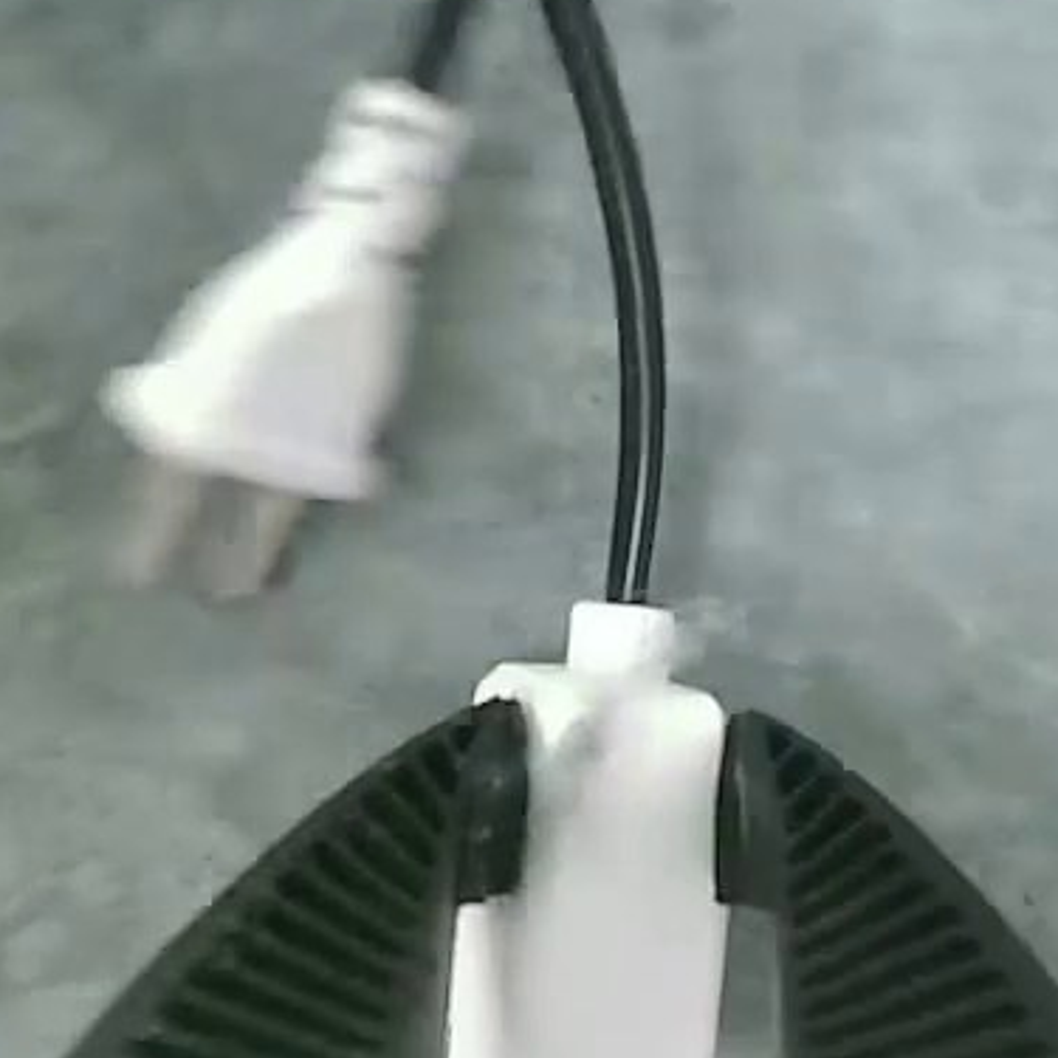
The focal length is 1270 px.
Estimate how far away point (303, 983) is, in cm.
8.9
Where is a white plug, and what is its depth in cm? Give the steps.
Location: (263, 390)
Edge pixels: (127, 572), (451, 185)
Size in the image = √((451 − 127)² + (572 − 185)²) = 505 px
Real size ≈ 5.5 cm
Distance from the camera = focal length × real size ÷ size in the image = 1270 × 5.5 ÷ 505 = 13.8 cm
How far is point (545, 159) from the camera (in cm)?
13.4
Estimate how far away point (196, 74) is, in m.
0.133
